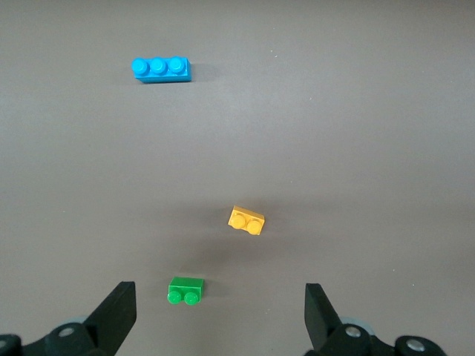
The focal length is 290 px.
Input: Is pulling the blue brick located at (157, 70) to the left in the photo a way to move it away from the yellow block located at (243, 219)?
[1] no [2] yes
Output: [2] yes
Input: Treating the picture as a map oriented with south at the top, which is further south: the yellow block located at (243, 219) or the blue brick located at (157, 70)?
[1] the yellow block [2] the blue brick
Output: [2] the blue brick
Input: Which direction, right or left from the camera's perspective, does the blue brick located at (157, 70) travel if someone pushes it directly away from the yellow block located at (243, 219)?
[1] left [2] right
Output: [1] left
